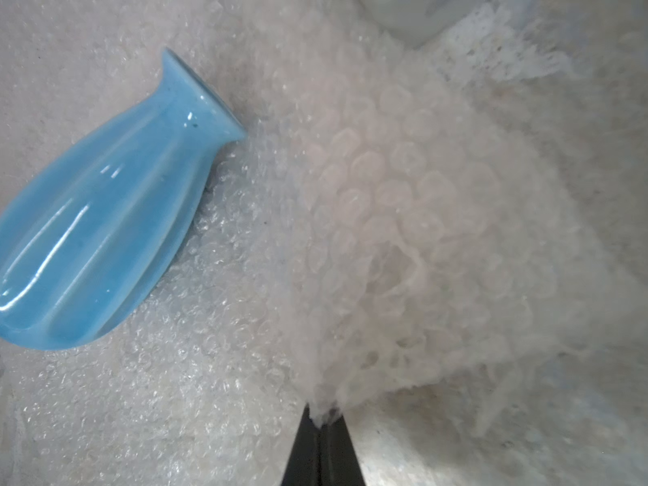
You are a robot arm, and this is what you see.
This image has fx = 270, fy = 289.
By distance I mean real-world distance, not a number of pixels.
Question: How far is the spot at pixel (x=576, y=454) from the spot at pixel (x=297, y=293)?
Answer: ~10.6 cm.

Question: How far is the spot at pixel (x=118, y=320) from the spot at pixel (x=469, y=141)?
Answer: ~16.3 cm.

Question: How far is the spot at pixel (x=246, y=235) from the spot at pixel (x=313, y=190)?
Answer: ~3.9 cm.

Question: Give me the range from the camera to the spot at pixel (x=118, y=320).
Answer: ~12.3 cm.

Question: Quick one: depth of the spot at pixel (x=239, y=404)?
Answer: ~12.9 cm.

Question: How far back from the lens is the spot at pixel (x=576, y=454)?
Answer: ~8.3 cm.

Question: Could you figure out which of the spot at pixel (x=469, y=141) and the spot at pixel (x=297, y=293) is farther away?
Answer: The spot at pixel (x=297, y=293).

